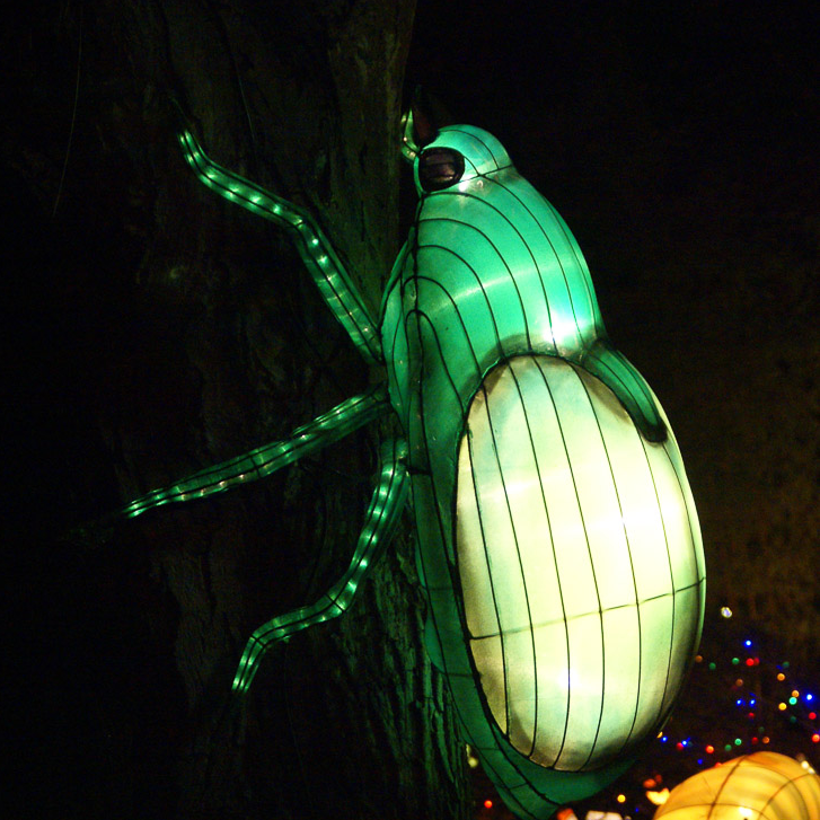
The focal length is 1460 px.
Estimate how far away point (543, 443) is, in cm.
306.8
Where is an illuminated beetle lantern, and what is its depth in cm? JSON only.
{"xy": [503, 475], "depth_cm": 304.7}
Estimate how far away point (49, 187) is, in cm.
345.5
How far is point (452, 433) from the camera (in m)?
3.087
